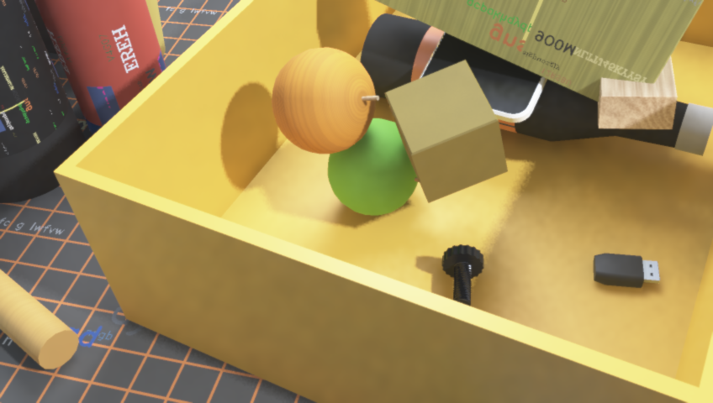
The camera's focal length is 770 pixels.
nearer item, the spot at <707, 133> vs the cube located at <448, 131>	The cube located at <448, 131>
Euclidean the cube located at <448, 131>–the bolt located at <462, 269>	3.4 inches
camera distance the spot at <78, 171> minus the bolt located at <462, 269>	-2.7 inches
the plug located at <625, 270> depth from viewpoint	17.1 inches
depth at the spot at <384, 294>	11.9 inches
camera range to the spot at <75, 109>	23.6 inches
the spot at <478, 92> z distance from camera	15.8 inches
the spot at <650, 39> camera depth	16.8 inches
